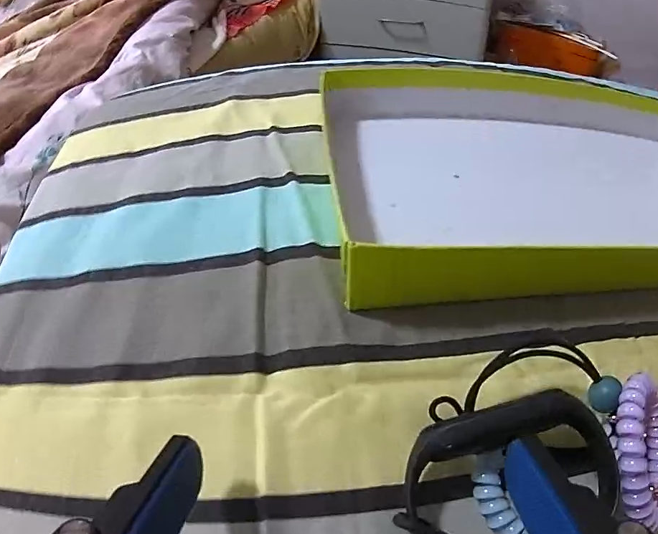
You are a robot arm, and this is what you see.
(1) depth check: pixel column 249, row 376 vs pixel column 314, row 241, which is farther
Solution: Pixel column 314, row 241
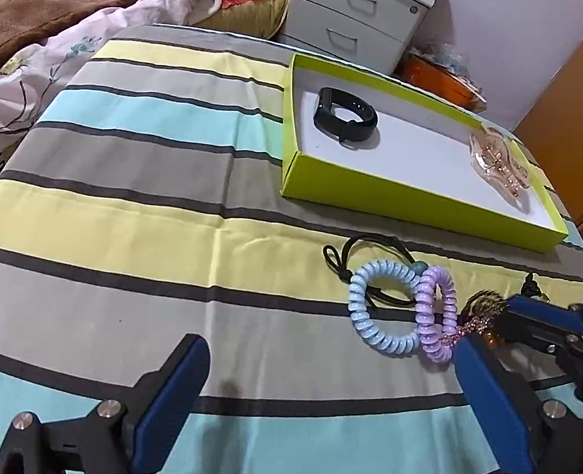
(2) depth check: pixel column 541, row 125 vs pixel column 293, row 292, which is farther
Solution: Pixel column 541, row 125
